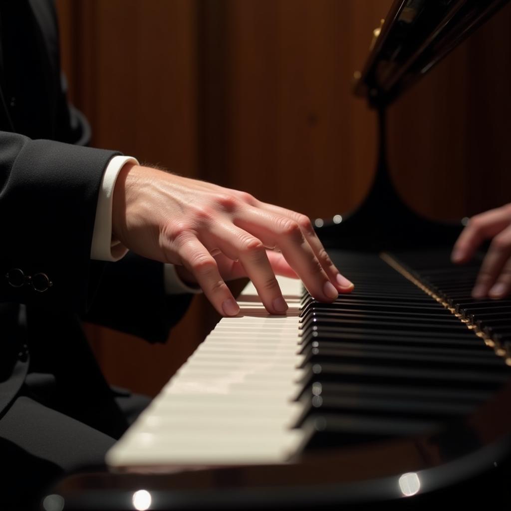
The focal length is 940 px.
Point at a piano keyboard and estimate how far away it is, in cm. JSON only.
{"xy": [228, 395], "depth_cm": 43.2}
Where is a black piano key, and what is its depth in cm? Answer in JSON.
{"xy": [402, 359], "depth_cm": 47.3}
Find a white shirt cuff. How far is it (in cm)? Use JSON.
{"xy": [105, 215], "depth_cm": 63.6}
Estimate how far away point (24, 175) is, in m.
0.627
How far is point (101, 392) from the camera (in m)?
0.850
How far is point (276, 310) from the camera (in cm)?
61.5
